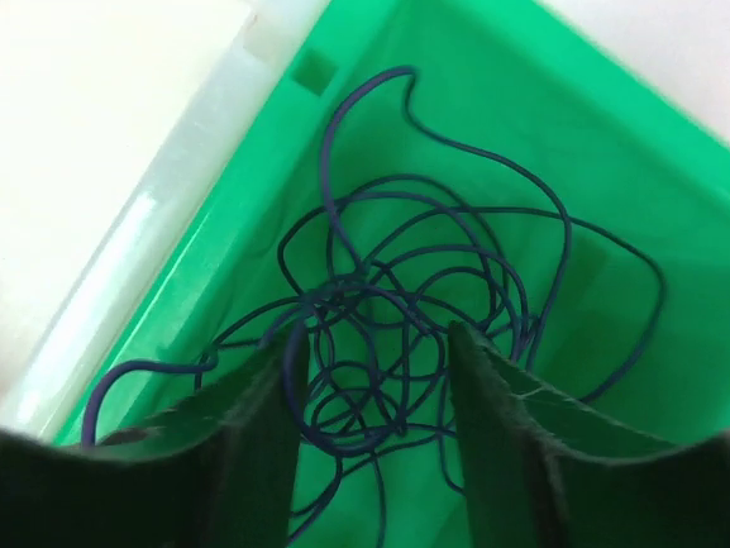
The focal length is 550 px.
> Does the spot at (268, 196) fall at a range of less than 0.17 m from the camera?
yes
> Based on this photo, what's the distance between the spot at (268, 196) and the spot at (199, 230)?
0.014 m
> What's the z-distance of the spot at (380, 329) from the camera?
0.175 m
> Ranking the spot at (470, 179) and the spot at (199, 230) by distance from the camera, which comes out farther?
the spot at (470, 179)
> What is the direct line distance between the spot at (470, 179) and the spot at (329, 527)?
0.122 m
